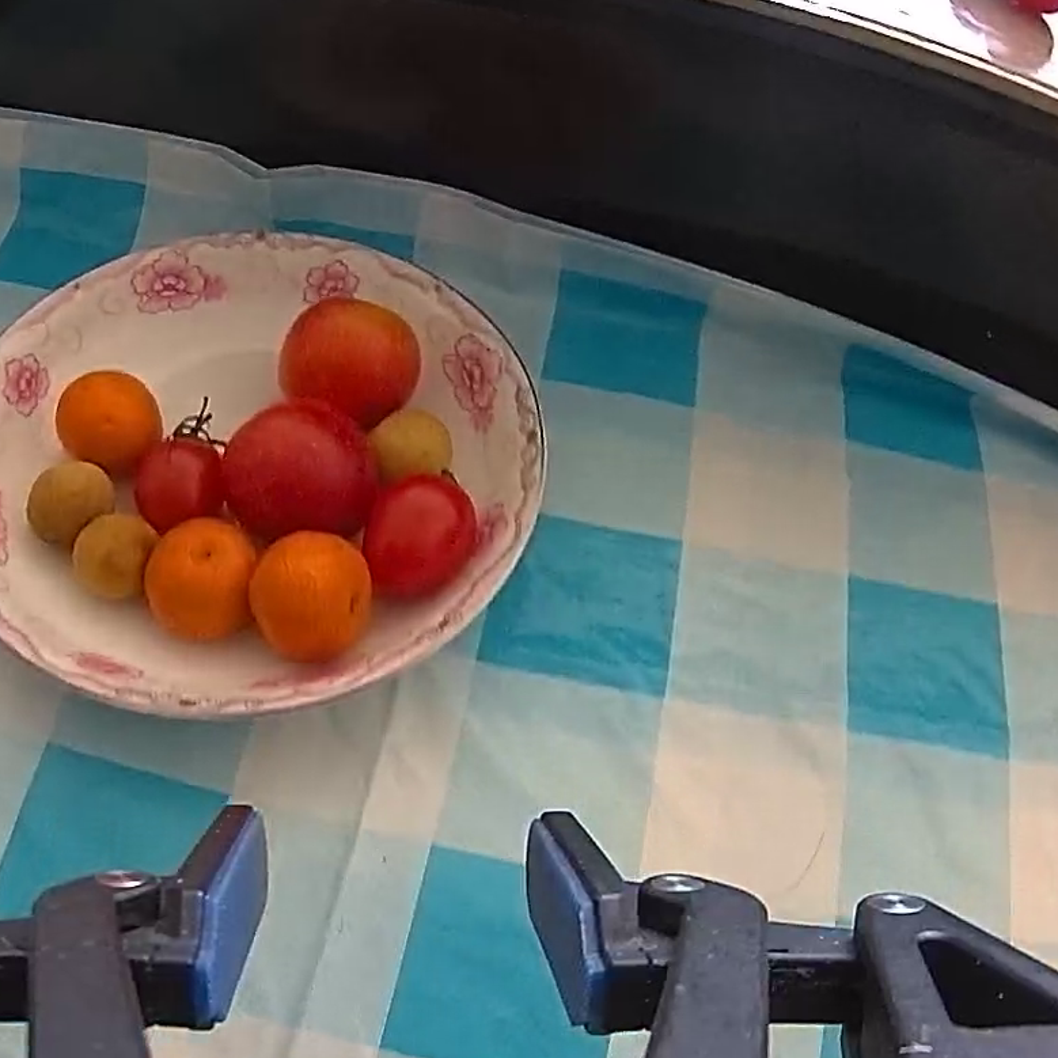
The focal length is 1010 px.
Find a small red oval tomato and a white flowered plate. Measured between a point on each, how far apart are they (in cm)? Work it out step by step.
Small red oval tomato: at (177, 480), depth ≈ 29.2 cm
White flowered plate: at (198, 314), depth ≈ 34.5 cm
Gap across the image ≈ 6.7 cm
Depth gap = 34.5 - 29.2 = 5.3 cm
Total distance = sqrt(gap across the image^2 + depth gap^2) = sqrt(6.7^2 + 5.3^2) = 8.5 cm
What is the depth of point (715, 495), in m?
0.325
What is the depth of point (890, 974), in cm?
7.4
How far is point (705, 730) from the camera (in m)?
0.281
